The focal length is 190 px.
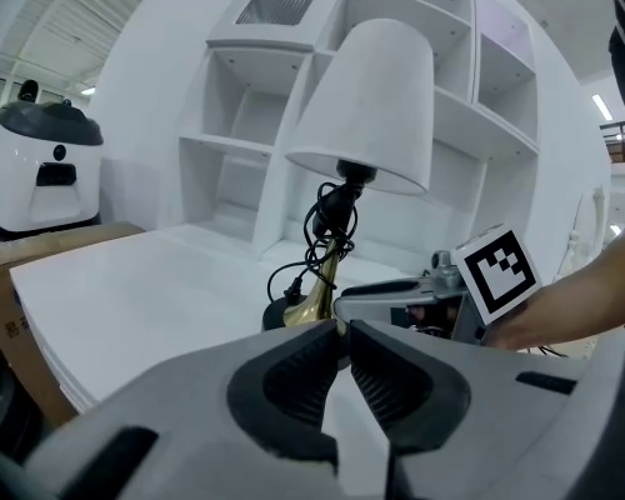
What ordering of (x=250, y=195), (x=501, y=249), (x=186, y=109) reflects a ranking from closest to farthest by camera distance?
(x=501, y=249)
(x=186, y=109)
(x=250, y=195)

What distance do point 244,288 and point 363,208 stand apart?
462 millimetres

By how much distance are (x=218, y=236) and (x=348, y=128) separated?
0.487 m

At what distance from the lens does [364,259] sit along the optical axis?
2.120 feet

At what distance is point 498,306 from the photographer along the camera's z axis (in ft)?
0.341

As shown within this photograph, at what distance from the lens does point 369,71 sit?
112 millimetres

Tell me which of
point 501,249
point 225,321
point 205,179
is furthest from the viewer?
point 205,179

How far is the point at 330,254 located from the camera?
209 millimetres

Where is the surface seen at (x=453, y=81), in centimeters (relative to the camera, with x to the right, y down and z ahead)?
(39.2, -49.1, 32.6)

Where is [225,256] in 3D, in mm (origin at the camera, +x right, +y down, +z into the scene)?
(-193, 17, 415)

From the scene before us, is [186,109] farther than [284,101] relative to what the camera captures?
No

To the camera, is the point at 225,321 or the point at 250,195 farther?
the point at 250,195

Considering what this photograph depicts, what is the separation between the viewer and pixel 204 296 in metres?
0.270

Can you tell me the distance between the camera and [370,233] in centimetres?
63.6

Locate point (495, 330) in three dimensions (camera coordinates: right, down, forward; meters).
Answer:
(0.156, 0.078, 0.115)

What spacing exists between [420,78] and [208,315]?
14.07 inches

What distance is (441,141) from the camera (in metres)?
0.508

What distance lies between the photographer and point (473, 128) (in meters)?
0.346

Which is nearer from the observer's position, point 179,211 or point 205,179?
point 179,211

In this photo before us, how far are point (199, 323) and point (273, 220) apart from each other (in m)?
0.314

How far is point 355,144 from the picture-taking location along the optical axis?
0.118m

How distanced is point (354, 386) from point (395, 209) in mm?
571

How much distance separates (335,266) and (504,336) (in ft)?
0.614
